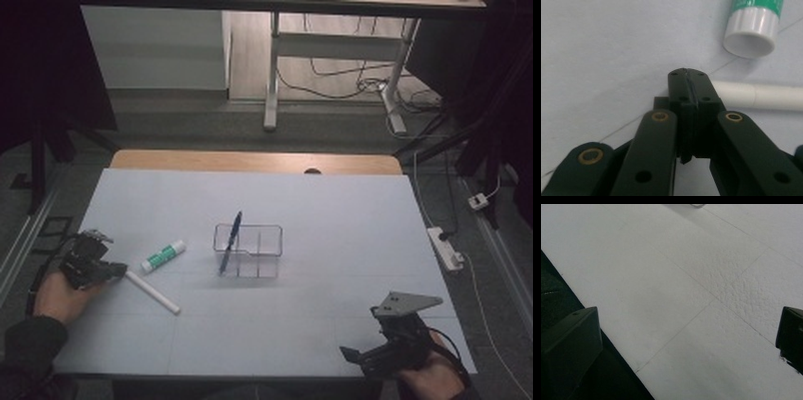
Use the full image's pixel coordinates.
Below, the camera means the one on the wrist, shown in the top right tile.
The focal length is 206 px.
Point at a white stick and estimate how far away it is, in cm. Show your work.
Pixel: (797, 97)
Edges: (790, 109), (792, 87)
Size in the image = √((792 − 790)² + (109 − 87)²) = 22 px
True size ≈ 1.2 cm
Distance = focal length × true size ÷ size in the image = 206 × 1.2 ÷ 22 = 11.2 cm
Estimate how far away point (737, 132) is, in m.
0.069
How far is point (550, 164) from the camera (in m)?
0.096
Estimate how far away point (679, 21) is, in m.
0.115
